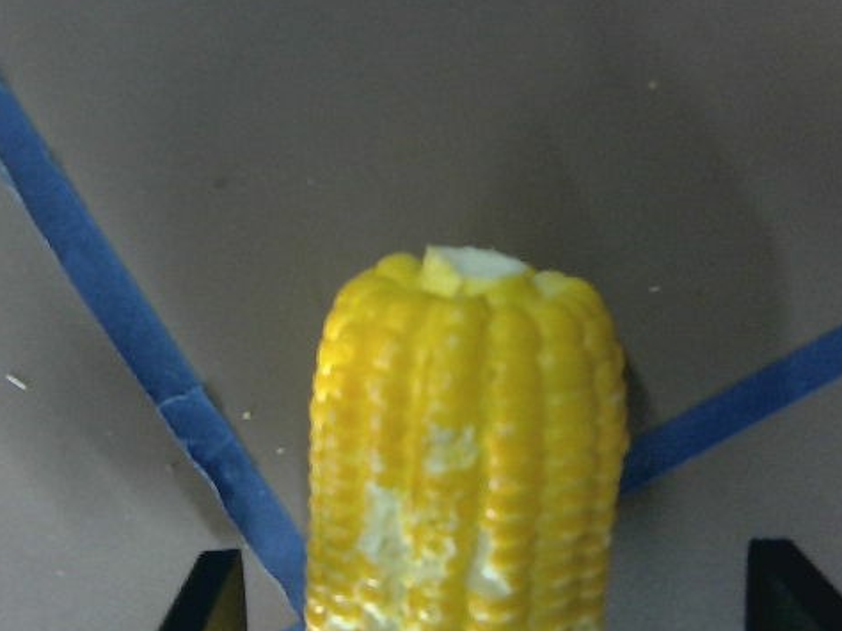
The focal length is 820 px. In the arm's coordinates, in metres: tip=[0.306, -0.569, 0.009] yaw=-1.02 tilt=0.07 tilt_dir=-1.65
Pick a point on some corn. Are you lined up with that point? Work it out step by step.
Corn: pixel (469, 399)
Spot straight below the gripper: (489, 563)
Error right in the image ≈ -0.007 m
Error up in the image ≈ 0.046 m
Image right, in the arm's axes = (cos(yaw), sin(yaw)) = (cos(-1.02), sin(-1.02)) = (0.523, -0.852)
Image up, in the arm's axes = (-sin(yaw), cos(yaw)) = (0.852, 0.523)
Move = error right × image right + error up × image up = -0.007 × (0.523, -0.852) + 0.046 × (0.852, 0.523) = (0.036, 0.030) m
Target = tip + move = (0.306, -0.569) + (0.036, 0.030) = (0.342, -0.539) m
Distance to move = √(0.036² + 0.030²) = 0.047 m
Lined up (within 0.02 m)? 0.047 ≥ 0.02, so no
